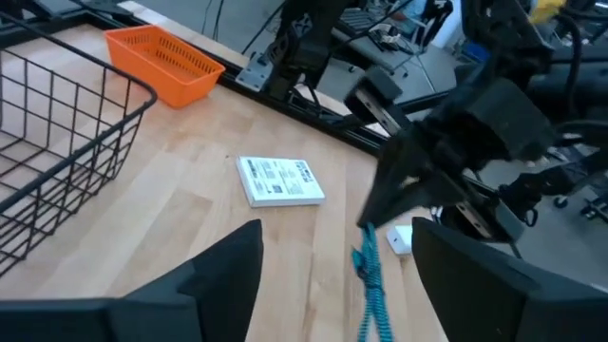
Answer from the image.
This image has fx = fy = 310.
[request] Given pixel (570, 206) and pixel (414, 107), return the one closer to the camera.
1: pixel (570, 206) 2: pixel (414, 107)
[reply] 2
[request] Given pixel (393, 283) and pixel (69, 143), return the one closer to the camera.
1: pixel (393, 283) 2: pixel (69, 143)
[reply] 2
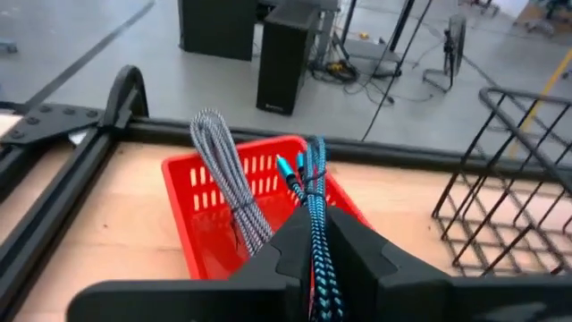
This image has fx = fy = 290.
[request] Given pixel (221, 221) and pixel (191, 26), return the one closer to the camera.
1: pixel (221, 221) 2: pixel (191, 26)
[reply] 1
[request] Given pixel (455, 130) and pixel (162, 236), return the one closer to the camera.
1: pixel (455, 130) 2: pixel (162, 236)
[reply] 2
